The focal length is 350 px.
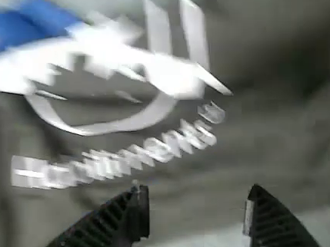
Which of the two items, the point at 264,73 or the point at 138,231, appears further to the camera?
the point at 264,73

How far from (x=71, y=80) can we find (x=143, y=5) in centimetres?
7.2

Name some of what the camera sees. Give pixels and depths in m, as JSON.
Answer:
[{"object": "blue shirt", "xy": [38, 15], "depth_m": 0.236}, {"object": "dark shirt", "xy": [267, 129], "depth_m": 0.235}]

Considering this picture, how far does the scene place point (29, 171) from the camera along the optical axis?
0.249m

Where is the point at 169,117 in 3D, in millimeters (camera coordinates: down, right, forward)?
(-4, 3, 240)

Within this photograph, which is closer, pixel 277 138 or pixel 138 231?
pixel 138 231

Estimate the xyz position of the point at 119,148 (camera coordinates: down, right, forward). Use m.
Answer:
(0.017, -0.032, 0.243)

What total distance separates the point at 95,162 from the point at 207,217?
0.286 ft

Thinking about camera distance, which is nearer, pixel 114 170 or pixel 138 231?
pixel 138 231

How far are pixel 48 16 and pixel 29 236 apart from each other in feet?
0.510

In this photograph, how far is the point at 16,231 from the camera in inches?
9.88

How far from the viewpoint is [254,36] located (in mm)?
235

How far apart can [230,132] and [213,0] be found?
0.291ft

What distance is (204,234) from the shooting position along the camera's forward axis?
9.46 inches

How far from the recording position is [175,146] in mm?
240

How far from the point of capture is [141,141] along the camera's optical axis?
24.2 centimetres

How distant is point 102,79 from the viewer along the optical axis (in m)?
0.243

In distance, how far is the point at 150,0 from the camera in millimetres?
240
